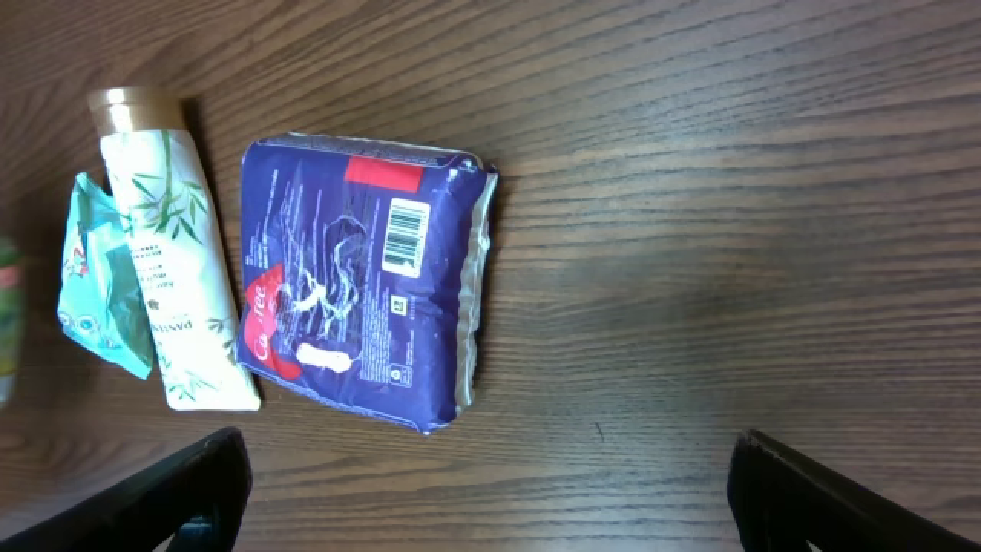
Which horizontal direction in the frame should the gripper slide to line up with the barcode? Left
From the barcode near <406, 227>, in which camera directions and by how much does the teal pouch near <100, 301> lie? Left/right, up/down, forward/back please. 23.0 centimetres to the left, 3.9 centimetres down, 11.8 centimetres forward
